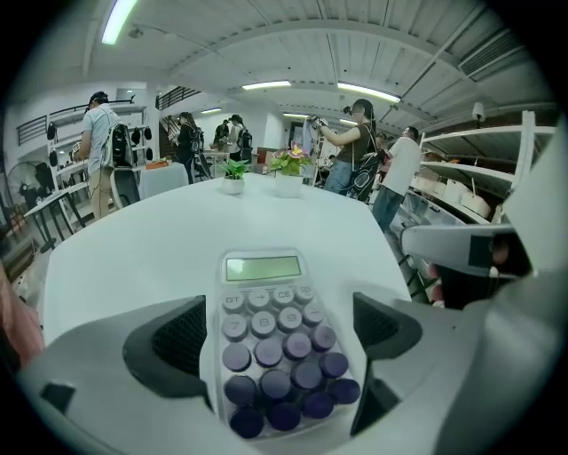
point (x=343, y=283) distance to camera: 15.2 cm
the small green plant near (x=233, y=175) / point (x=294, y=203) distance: 17.5 cm
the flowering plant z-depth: 32.2 cm
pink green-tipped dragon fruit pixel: Not in frame
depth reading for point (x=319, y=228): 26.2 cm
